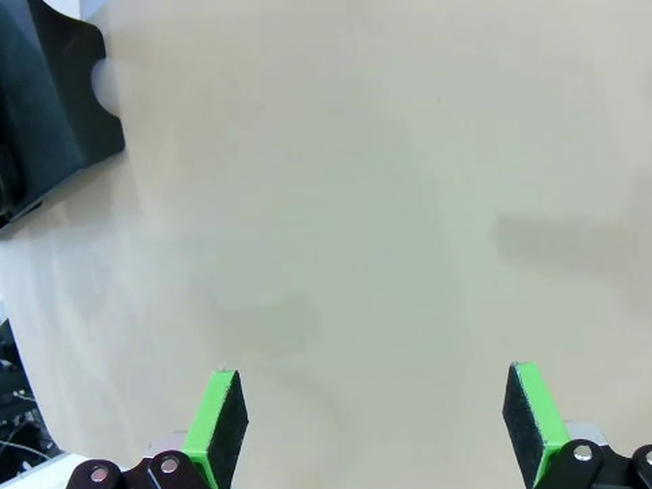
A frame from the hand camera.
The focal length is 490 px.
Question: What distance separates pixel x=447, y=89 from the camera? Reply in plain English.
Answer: I'd say 333 mm.

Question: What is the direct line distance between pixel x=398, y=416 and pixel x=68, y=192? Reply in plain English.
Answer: Straight line: 494 mm.

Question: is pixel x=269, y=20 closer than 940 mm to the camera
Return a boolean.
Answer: True

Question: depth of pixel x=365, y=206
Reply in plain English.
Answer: Approximately 381 mm.

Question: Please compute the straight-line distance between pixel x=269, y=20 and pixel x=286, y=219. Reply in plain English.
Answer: Approximately 175 mm.

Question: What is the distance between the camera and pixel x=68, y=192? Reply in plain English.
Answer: Roughly 589 mm.

